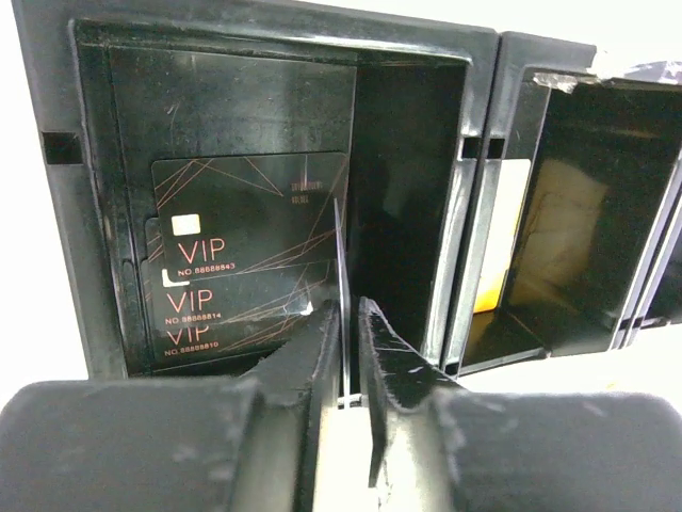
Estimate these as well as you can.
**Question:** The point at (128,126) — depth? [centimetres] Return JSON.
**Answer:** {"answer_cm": 15.6}

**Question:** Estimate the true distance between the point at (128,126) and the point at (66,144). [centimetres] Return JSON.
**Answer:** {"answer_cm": 7.5}

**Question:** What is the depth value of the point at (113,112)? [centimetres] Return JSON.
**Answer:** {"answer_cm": 15.2}

